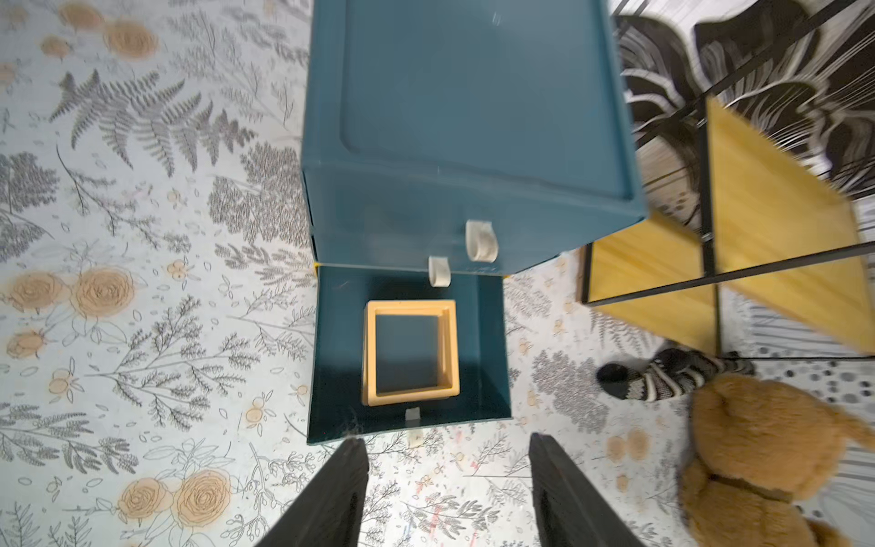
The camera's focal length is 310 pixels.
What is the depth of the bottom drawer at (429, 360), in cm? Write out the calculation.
Real size ~ 19.5 cm
Endpoints: (314, 354), (507, 365)
Size in the image = sqrt((507 - 314)**2 + (365 - 354)**2) = 193 px
Depth = focal length * real size / size in the image = 310 * 19.5 / 193 = 31.3 cm
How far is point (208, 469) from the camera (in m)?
0.258
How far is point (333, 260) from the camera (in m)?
0.236
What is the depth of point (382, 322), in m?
0.331
